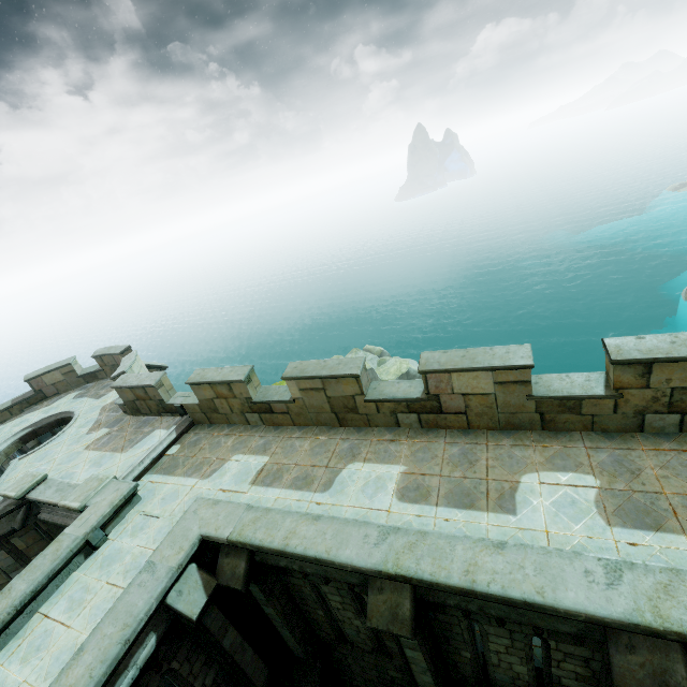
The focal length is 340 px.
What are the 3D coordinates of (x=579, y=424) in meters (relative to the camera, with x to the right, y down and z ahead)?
(4.97, 1.71, 7.24)

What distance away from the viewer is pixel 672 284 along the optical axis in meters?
45.9

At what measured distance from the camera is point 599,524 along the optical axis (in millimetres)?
5641

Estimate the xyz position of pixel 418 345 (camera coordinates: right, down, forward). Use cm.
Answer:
(1209, 26, 5566)

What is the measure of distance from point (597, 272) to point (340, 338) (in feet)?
159

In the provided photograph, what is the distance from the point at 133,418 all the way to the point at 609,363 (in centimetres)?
1497

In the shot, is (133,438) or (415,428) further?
(133,438)

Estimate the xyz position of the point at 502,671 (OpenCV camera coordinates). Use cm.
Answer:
(300, 617, 646)

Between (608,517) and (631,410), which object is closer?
(608,517)

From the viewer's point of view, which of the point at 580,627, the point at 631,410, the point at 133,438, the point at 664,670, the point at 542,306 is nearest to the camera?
the point at 664,670

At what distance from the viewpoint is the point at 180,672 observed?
22.4ft

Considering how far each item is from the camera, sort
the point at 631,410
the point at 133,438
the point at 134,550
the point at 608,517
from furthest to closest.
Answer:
the point at 133,438, the point at 134,550, the point at 631,410, the point at 608,517

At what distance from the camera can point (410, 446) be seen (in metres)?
8.32

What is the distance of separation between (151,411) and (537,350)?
60.3 meters

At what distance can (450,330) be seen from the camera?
184 feet

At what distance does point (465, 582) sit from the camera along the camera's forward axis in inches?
194

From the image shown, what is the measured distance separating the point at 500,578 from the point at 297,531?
3470 mm

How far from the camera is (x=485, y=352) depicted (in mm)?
7543

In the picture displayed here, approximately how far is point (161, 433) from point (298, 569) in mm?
7412

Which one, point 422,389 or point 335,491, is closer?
point 335,491

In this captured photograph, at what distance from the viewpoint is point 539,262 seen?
2719 inches

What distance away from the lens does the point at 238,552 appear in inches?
269

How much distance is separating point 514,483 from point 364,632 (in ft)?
15.8
